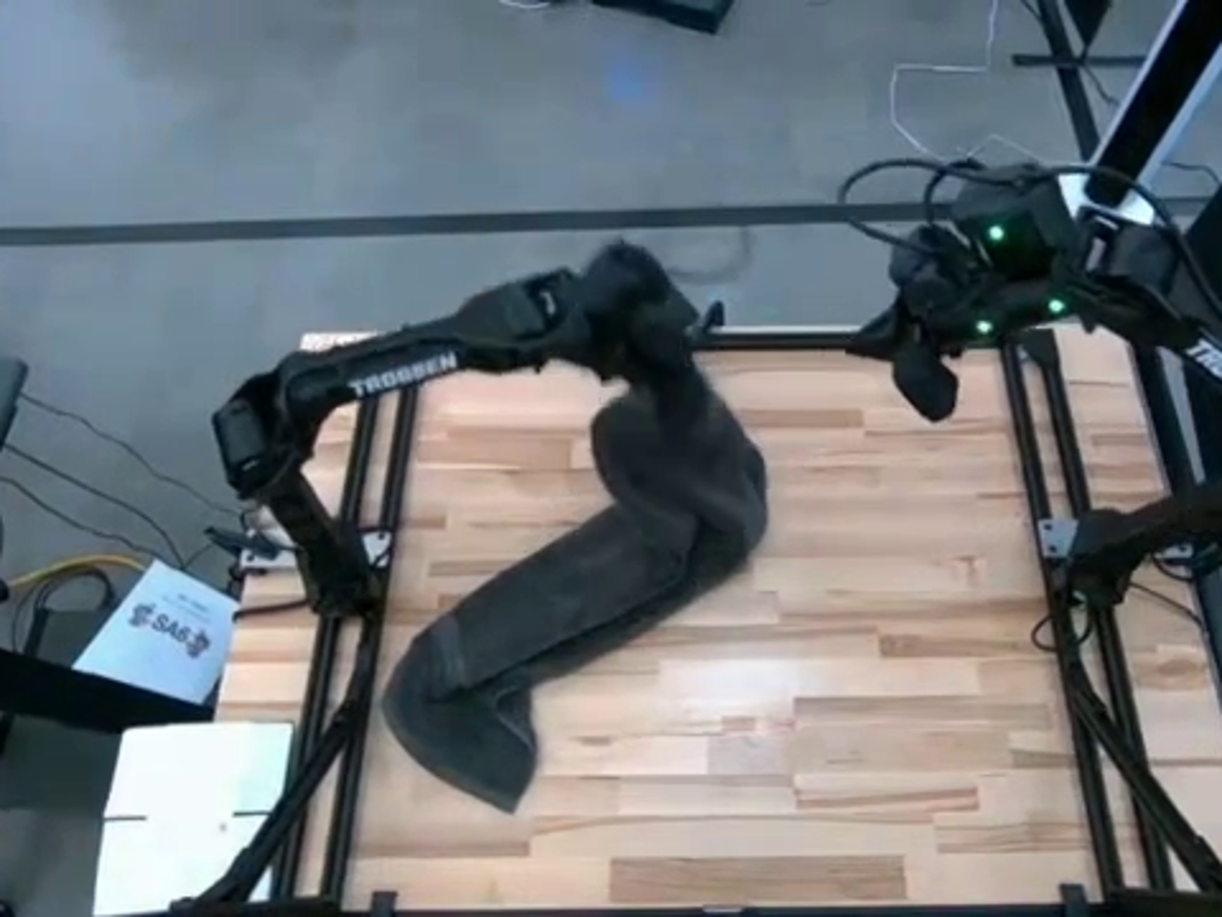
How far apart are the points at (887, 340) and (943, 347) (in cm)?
4.8
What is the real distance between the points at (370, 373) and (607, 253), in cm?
22.5
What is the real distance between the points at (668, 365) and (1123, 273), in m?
0.42
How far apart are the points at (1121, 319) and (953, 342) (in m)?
0.14
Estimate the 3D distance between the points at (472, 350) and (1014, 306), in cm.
45.3
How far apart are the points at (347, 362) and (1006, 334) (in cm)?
54.9
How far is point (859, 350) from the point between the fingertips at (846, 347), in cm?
1.7
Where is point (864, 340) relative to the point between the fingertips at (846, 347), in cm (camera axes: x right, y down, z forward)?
1.2, -0.3, -2.5
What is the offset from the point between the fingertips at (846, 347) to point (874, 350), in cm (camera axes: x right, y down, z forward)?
2.1, 0.6, -2.5
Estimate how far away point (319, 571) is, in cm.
88.6
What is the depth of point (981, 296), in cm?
64.7
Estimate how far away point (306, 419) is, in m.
0.67
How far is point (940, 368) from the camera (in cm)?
66.7
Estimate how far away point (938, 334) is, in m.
0.68
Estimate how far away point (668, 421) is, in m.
0.80
